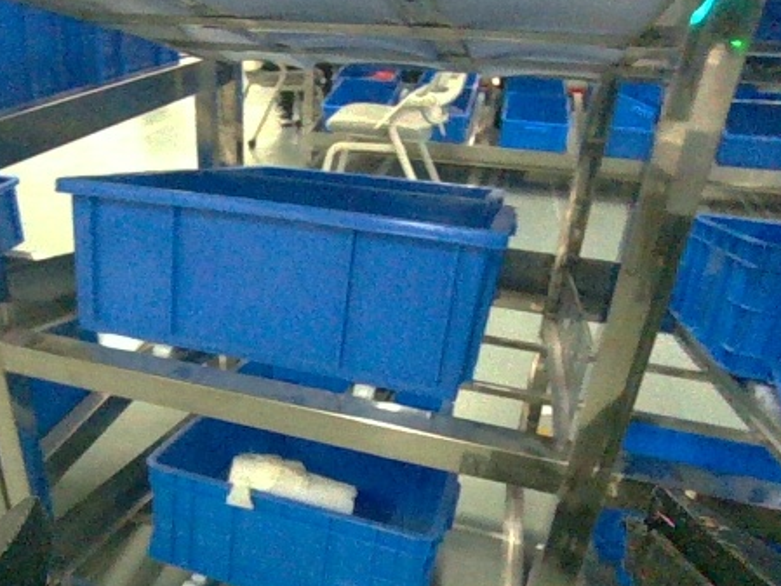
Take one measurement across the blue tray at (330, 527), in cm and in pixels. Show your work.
Actual size ≈ 40.6 cm
Edges: (150, 474), (434, 558)
Size in the image = √((434 − 150)² + (558 − 474)²) = 296 px
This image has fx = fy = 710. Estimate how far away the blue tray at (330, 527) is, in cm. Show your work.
Distance = focal length × actual size ÷ size in the image = 710 × 40.6 ÷ 296 = 97.4 cm
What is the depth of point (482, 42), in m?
0.795
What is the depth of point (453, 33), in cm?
74.6
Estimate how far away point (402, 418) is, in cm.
67.0
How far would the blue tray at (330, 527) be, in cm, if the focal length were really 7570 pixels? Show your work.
Distance = focal length × actual size ÷ size in the image = 7570 × 40.6 ÷ 296 = 1038.3 cm
